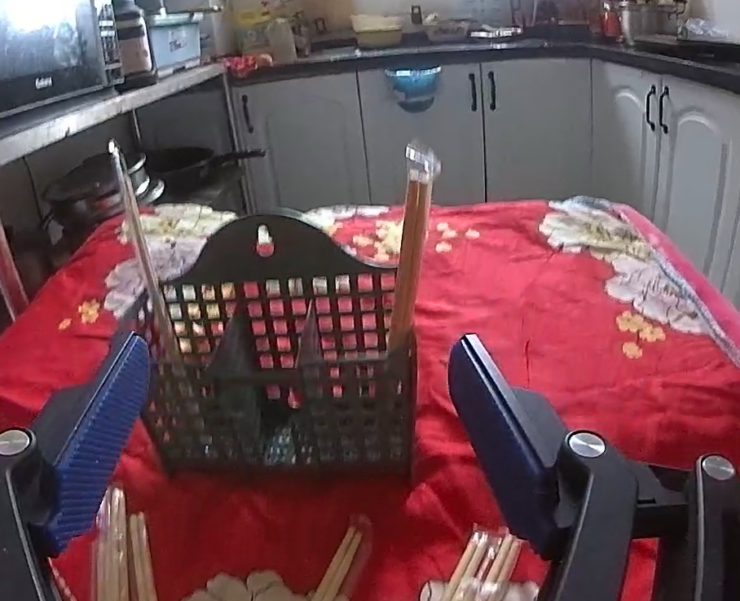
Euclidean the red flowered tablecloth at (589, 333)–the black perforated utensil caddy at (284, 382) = 27.8cm
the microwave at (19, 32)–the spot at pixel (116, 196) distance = 37.3cm
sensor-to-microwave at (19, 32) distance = 51.4cm
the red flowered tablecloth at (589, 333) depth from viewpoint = 41.2cm
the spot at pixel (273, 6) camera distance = 159.5cm
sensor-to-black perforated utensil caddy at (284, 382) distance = 27.0cm
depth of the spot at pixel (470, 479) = 29.7cm
